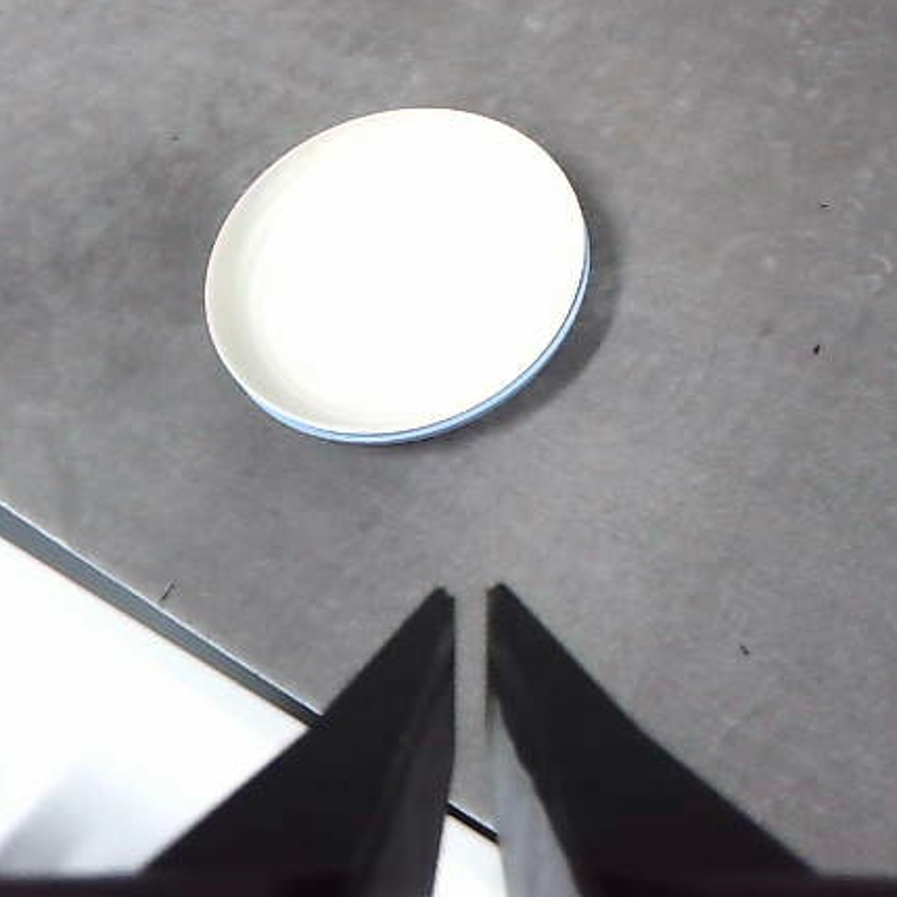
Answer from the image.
width (the white plate @ [400, 268]) (centimetres)	20
